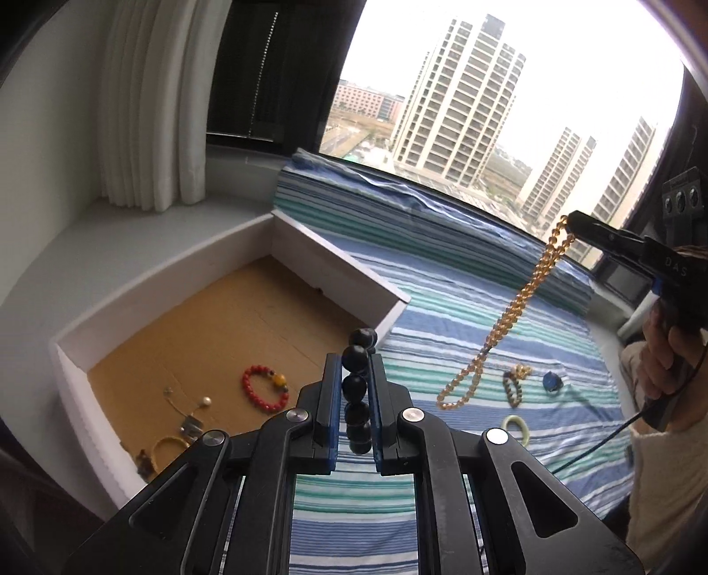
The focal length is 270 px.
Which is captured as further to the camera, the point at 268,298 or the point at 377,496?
the point at 268,298

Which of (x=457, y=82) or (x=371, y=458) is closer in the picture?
(x=371, y=458)

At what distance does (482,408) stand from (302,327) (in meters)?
0.369

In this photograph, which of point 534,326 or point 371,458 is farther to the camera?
point 534,326

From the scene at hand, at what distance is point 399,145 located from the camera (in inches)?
28.52

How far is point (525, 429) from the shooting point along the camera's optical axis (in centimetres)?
41.6

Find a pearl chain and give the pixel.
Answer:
[206,402]

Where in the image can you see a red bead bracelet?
[266,387]

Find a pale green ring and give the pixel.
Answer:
(514,426)

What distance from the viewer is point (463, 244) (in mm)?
721

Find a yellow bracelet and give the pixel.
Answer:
(166, 447)

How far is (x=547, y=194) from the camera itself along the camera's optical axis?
75.2cm

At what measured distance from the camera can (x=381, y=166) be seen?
77.2cm

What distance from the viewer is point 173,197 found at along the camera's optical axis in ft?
1.941

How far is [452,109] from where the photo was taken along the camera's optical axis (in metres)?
0.627

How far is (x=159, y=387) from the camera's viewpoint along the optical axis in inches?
12.13

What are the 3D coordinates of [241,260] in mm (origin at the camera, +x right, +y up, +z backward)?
(-216, 65, -505)

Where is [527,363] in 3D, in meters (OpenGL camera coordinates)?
(0.437, -0.175, -0.560)

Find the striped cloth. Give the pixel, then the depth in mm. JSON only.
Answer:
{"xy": [487, 305], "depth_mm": 671}

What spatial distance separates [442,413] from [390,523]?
0.688 ft

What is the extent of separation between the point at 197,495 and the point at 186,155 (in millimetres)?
732

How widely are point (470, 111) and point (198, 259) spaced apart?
804 millimetres

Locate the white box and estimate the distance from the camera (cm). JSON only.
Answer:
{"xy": [341, 261], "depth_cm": 46.7}
